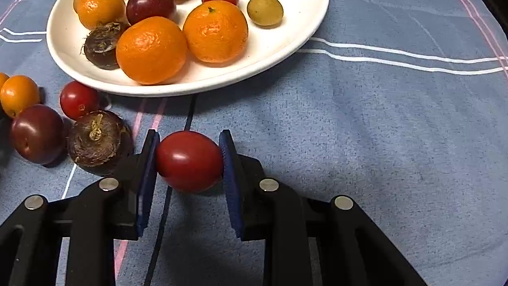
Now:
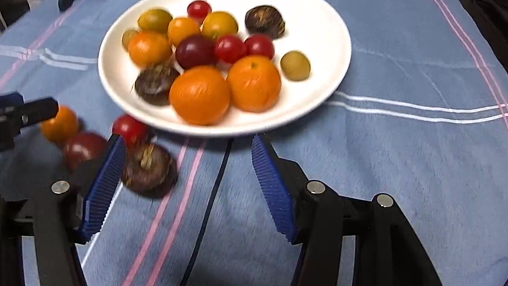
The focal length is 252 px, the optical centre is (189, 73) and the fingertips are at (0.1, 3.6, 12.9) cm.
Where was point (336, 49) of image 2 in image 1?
out of view
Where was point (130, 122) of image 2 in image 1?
[77, 90]
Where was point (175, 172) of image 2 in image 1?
[130, 140]
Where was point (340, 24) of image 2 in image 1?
out of view
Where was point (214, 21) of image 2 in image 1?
out of view
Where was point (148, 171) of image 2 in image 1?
[98, 144]
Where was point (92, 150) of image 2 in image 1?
[38, 126]
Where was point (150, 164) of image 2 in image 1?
[99, 135]
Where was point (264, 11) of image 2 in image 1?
out of view
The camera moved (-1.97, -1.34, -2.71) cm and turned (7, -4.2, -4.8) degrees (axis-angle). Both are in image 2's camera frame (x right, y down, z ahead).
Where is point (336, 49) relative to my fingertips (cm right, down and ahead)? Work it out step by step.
Match in image 1: out of view, so can't triangulate
Estimated depth: about 20.8 cm
Right of the camera: about 13.8 cm
Down from the camera: about -2.3 cm
From the fingertips = (right, down, depth) - fingertips = (13.8, -2.3, 20.8) - (0.1, 3.6, 12.9) = (13.7, -5.9, 7.9) cm
Would closing now pinch that exact spot? no
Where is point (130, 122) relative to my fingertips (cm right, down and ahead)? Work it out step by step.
Match in image 1: (77, 90)
Lens distortion: too large to triangulate
Estimated depth: about 18.6 cm
Right of the camera: about -4.5 cm
Down from the camera: about 3.8 cm
From the fingertips = (right, down, depth) - fingertips = (-4.5, 3.8, 18.6) - (0.1, 3.6, 12.9) = (-4.6, 0.2, 5.7) cm
Would closing now pinch that exact spot? no
